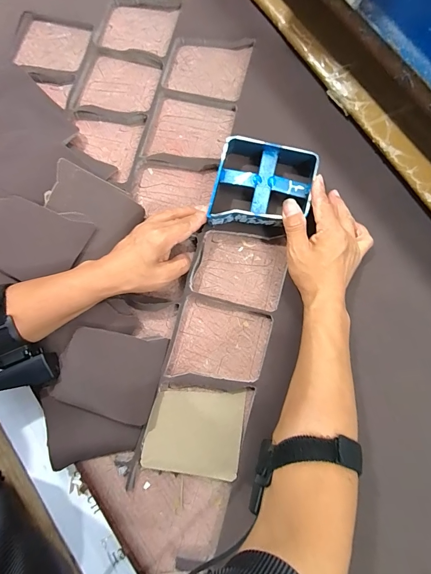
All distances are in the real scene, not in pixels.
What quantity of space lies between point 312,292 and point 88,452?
1.042ft

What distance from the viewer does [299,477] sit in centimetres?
26.1

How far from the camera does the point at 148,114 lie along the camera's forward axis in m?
0.450

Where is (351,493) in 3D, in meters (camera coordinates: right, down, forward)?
(0.105, 0.160, 0.254)

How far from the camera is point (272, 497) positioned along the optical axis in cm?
27.3

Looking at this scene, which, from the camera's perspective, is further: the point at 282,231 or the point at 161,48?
the point at 161,48

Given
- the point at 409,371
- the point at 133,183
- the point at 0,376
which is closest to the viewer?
the point at 0,376

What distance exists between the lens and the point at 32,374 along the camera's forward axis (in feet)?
1.157

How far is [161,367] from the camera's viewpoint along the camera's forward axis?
389 mm

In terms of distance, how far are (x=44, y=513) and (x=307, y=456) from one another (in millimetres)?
337

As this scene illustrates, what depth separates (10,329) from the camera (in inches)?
13.10

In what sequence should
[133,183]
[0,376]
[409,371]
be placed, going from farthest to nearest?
1. [133,183]
2. [409,371]
3. [0,376]

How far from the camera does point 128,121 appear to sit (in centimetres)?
45.6

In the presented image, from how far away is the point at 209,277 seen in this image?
1.382 ft

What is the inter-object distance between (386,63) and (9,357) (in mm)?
513

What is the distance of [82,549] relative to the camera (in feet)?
1.298

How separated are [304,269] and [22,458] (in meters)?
0.412

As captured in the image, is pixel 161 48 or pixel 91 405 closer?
pixel 91 405

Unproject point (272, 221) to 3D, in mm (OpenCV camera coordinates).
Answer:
(70, -80, 403)

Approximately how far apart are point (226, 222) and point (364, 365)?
9.66 inches

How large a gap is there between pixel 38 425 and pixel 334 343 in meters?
0.378

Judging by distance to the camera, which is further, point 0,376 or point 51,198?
point 51,198

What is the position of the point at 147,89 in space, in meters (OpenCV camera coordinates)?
(-0.097, -0.281, 0.468)
